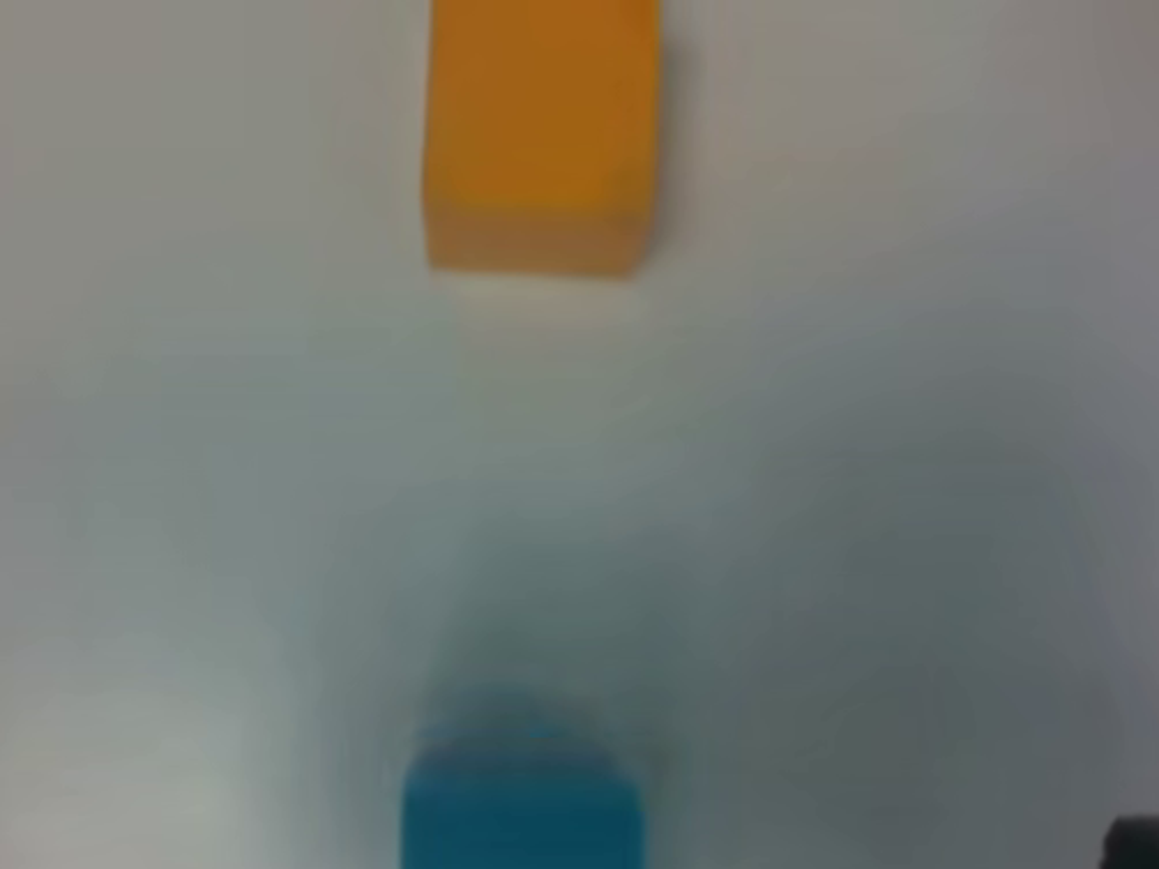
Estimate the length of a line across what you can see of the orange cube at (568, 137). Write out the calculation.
True size ≈ 4.0 cm
Edges: (425, 133), (658, 140)
Size in pixels = √((658 − 425)² + (140 − 133)²) = 233 px
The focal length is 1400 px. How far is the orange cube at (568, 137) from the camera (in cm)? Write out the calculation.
Distance from the camera = focal length × true size / size in pixels = 1400 × 4.0 / 233 = 24.0 cm
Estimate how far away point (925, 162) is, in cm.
28.2
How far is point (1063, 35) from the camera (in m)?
0.28
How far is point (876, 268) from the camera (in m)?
0.28
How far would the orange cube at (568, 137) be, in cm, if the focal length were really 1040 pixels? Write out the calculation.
Distance from the camera = focal length × true size / size in pixels = 1040 × 4.0 / 233 = 17.9 cm
